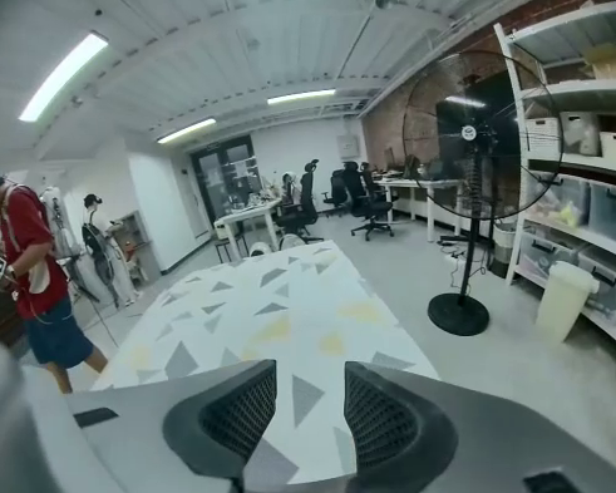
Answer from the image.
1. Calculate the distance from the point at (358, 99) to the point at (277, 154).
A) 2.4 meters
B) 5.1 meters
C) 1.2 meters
A)
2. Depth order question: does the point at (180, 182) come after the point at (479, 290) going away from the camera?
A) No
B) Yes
B)
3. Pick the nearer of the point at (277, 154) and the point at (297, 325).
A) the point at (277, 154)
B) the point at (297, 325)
B)
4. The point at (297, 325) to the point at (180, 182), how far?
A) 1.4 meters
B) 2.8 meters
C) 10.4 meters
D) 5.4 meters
D)
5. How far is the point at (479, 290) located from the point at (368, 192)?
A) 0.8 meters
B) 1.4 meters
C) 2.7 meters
C)
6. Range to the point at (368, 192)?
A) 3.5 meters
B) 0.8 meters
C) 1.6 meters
A)
